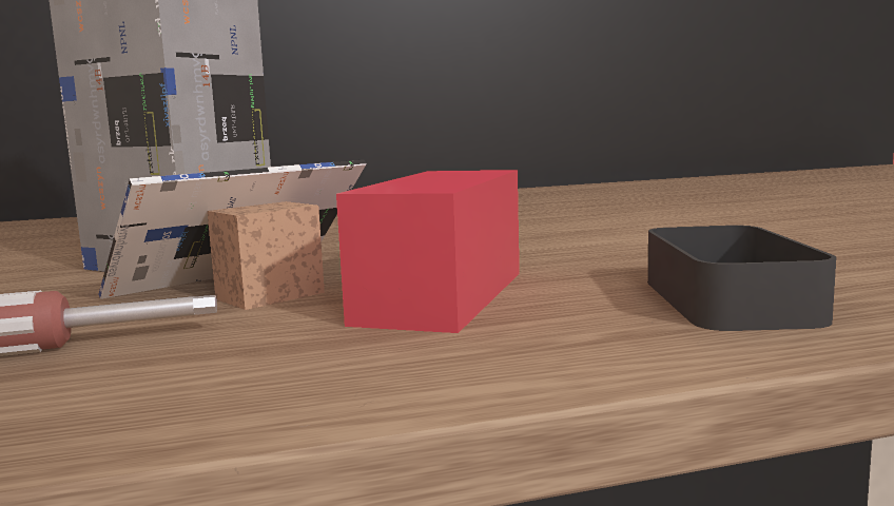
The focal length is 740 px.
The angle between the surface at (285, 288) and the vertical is 0 deg.
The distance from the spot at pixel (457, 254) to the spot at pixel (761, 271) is 13cm.
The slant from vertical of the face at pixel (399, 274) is 0 deg.
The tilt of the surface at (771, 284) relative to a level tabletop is 90 deg.
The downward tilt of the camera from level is 11 deg.
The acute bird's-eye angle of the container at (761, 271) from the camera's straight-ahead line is 2 deg.
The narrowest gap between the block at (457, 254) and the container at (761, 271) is 8cm.
